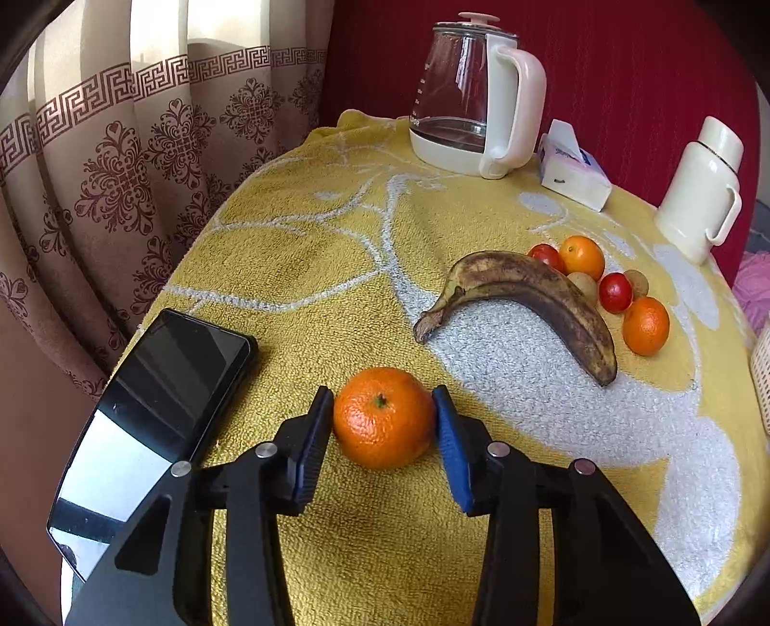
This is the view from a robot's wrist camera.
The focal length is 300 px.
<question>What's the depth to the phone seen at (153,418) in m?</question>
<answer>0.099 m</answer>
<question>how wide the orange seen at (383,409) is in m?</question>
<answer>0.037 m</answer>
<question>The yellow towel seen at (325,259) or the orange seen at (383,409): which one is nearer the camera?</question>
<answer>The orange</answer>
<question>How far away from the viewer does the banana seen at (517,277) sit in m?</question>
<answer>0.160 m</answer>
